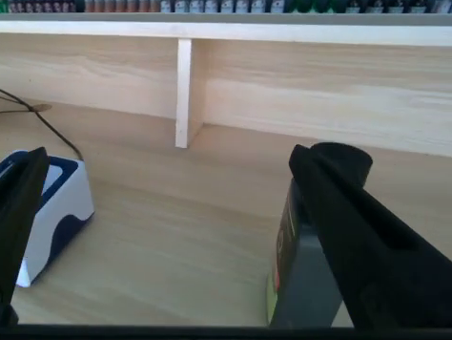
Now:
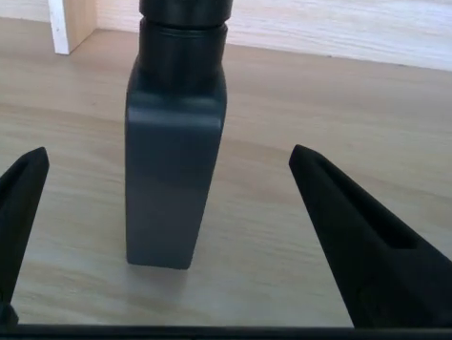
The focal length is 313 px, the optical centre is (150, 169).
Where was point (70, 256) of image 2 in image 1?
[224, 322]
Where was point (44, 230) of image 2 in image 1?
[201, 299]
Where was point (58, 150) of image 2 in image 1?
[197, 234]
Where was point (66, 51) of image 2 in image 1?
[185, 145]
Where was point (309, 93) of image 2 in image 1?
[406, 192]
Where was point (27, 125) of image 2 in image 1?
[169, 211]
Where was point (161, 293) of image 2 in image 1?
out of view
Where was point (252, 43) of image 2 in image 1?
[345, 141]
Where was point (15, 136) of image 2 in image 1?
[162, 219]
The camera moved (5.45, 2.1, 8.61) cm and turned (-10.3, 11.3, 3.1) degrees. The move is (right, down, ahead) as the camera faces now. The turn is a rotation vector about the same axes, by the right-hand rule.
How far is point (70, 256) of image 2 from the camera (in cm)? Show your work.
Match in image 1: (224, 322)
Lens distortion: small
Corrected for the turn = (224, 322) rotated by (10.3, -11.3, -3.1) degrees = (164, 252)
Disparity in x = 164 - 70 = 94 px
Pixels from centre = 164 - 150 = 14 px
Depth = (focal length * move right - pixels from centre * move ahead) / disparity = (313 * 5.45 - 14 * 8.61) / 94 = (1705.85 - 120.54) / 94 = 1585.31 / 94 = 16.9 cm
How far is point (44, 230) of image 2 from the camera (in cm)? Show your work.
Match in image 1: (201, 299)
Lens distortion: small
Corrected for the turn = (201, 299) rotated by (10.3, -11.3, -3.1) degrees = (143, 235)
Disparity in x = 143 - 44 = 99 px
Pixels from centre = 143 - 150 = -7 px
Depth = (focal length * move right - pixels from centre * move ahead) / disparity = (313 * 5.45 - (-7) * 8.61) / 99 = (1705.85 - (-60.27)) / 99 = 1766.12 / 99 = 17.8 cm
